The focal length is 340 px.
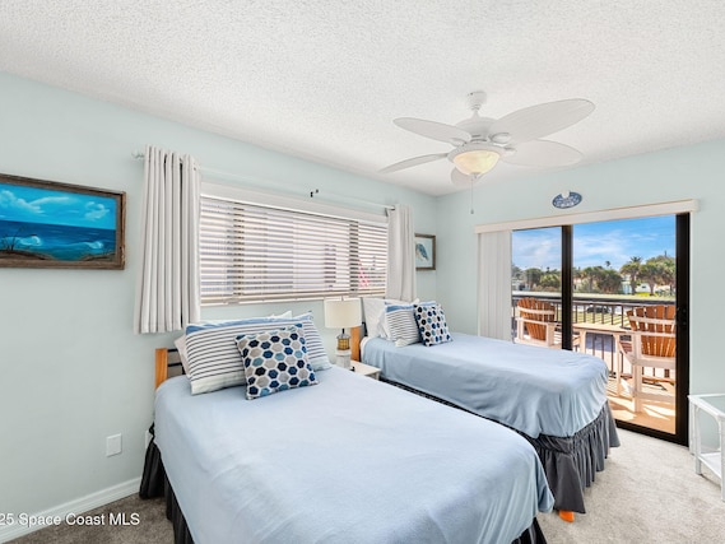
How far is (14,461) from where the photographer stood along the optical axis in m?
1.94

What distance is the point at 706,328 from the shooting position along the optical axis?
267 centimetres

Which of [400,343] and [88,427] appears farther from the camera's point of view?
[400,343]

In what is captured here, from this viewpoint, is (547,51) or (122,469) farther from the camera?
(122,469)

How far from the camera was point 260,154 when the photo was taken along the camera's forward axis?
115 inches

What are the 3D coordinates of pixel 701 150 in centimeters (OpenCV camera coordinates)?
(277, -99, 268)

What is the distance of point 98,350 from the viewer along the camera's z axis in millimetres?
2188

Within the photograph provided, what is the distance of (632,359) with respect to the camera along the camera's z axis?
3172 millimetres

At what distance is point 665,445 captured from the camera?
9.21 feet

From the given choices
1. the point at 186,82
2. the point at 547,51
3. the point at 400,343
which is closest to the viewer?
the point at 547,51

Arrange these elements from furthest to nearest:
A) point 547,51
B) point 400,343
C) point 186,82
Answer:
point 400,343, point 186,82, point 547,51

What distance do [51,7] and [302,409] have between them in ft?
6.83

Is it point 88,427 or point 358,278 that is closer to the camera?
point 88,427

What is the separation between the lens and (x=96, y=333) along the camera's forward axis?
2.18 metres

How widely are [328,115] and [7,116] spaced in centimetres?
177

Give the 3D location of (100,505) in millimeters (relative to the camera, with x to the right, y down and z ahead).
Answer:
(-1608, 1432, 2155)

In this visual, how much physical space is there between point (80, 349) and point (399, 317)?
2.37 metres

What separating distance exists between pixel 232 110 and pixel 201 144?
476 mm

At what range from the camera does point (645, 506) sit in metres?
2.04

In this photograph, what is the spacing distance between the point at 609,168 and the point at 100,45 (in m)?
3.89

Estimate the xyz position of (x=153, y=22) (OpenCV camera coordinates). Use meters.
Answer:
(-0.91, -1.10, 1.53)

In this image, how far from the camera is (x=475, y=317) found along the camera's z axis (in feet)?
13.8

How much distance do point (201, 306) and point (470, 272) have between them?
121 inches
